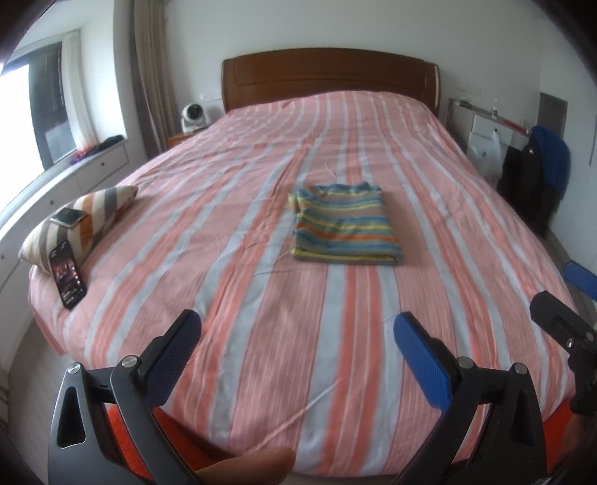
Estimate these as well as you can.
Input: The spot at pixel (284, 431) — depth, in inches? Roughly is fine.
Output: Roughly 7 in from the viewpoint.
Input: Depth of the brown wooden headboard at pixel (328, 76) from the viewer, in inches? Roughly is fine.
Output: The depth is 54 in.
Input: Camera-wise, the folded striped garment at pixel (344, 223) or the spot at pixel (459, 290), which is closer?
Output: It looks like the spot at pixel (459, 290) is nearer.
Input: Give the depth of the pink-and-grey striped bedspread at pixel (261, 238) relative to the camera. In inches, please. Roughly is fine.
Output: 16 in, roughly.
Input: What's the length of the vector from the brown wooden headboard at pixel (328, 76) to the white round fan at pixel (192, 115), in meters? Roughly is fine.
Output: Close to 1.26 m.
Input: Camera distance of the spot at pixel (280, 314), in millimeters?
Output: I'd estimate 288 mm.
